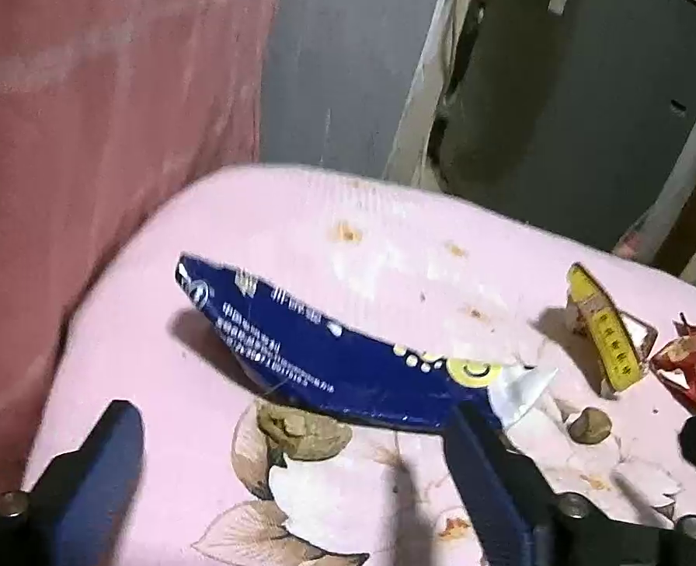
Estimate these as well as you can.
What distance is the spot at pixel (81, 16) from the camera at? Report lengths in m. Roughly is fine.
Around 0.10 metres.
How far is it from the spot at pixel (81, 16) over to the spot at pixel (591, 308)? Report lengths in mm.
Roughly 238 millimetres in a straight line.
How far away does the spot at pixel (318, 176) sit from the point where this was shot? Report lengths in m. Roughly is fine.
0.28 metres or so.
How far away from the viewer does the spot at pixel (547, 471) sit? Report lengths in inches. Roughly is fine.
About 6 inches.
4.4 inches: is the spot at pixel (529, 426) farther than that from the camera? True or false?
True
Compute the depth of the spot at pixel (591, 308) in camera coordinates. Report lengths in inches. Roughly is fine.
Looks like 8 inches.
